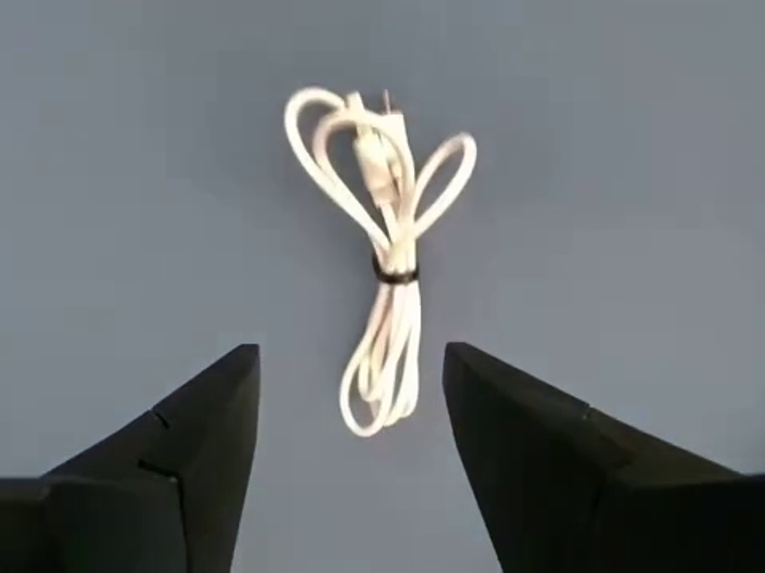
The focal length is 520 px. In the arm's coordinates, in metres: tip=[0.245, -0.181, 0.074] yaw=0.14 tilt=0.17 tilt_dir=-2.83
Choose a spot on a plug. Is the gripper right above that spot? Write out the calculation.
Plug: pixel (380, 164)
Where the gripper would land: (380, 269)
Gap right in the image ≈ -0.001 m
Gap up in the image ≈ 0.035 m
Image right, in the arm's axes = (cos(yaw), sin(yaw)) = (cos(0.14), sin(0.14)) = (0.990, 0.140)
Image up, in the arm's axes = (-sin(yaw), cos(yaw)) = (-0.140, 0.990)
Move = gap right × image right + gap up × image up = -0.001 × (0.990, 0.140) + 0.035 × (-0.140, 0.990) = (-0.006, 0.035) m
Target = tip + move = (0.245, -0.181) + (-0.006, 0.035) = (0.239, -0.146) m
Distance to move = √((-0.006)² + 0.035²) = 0.036 m
Lined up (within 0.02 m)? 0.036 ≥ 0.02, so no
